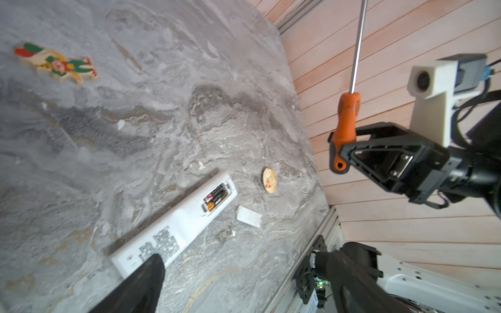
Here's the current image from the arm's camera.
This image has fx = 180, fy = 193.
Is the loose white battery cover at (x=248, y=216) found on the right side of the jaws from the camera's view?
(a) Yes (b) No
(a)

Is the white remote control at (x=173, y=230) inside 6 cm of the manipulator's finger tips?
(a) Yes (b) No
(b)

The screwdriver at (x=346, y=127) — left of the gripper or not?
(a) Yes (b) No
(b)

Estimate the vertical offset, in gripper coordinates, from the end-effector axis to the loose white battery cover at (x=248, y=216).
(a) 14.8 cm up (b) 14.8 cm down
(b)

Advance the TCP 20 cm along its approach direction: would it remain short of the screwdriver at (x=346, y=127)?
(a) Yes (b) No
(b)

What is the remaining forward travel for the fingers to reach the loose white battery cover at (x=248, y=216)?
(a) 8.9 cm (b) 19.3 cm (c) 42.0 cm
(b)

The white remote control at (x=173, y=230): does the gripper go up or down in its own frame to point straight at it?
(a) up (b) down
(b)

